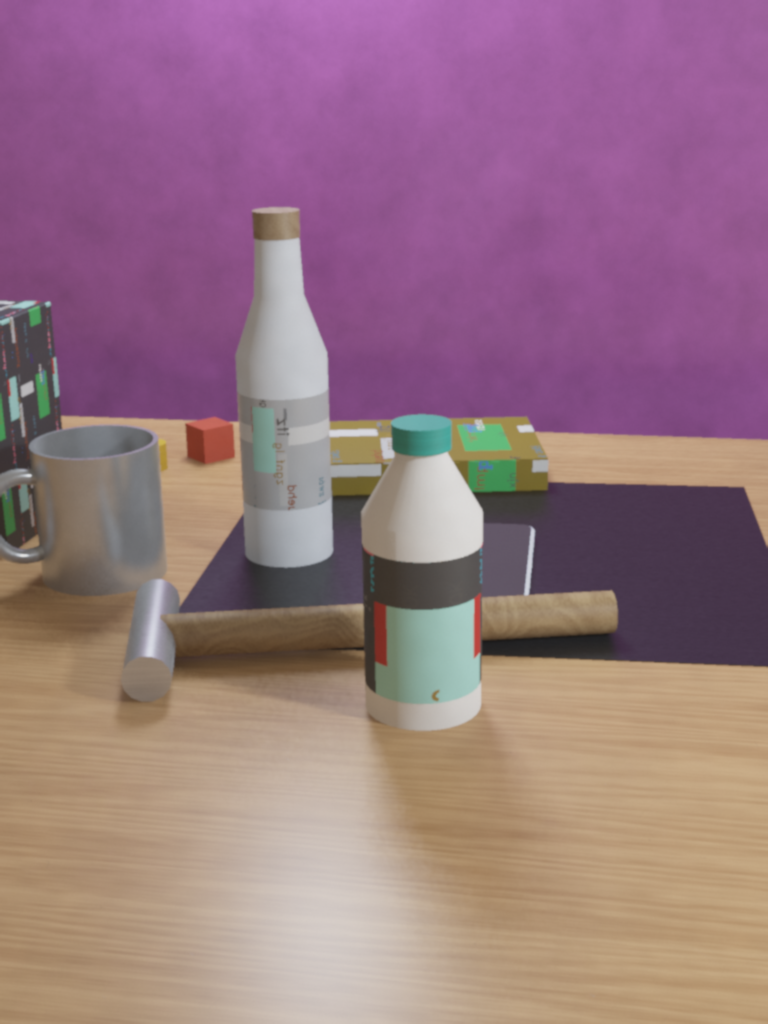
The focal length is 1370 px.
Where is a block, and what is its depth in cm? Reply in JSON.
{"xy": [210, 440], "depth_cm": 114.3}
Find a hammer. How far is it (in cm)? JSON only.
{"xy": [319, 629], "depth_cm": 77.8}
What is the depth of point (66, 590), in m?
0.88
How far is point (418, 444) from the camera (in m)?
0.67
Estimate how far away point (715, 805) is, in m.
0.63
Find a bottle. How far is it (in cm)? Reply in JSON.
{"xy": [283, 406], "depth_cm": 88.2}
